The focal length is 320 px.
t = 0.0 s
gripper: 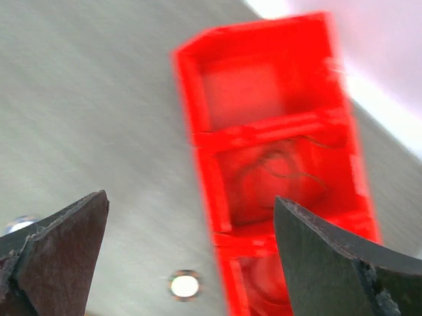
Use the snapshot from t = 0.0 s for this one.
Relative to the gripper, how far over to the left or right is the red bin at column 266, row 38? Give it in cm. For the red bin at column 266, row 38: 8.7 centimeters to the right.
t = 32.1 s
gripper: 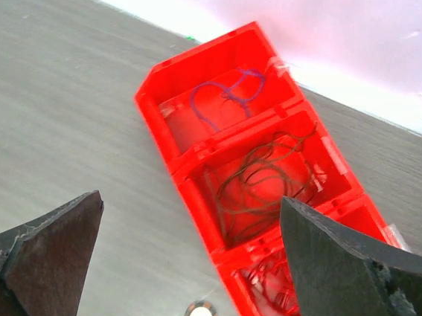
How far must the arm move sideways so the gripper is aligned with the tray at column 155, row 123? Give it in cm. I'd say 4.8 centimeters to the left.
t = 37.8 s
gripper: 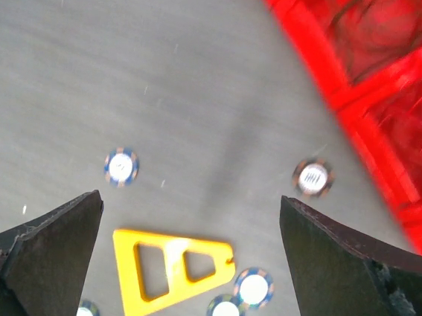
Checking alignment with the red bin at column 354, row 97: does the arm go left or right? Right, as far as I can tell.
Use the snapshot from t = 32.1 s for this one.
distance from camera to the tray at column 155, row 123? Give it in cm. Its depth is about 41.0 centimeters.
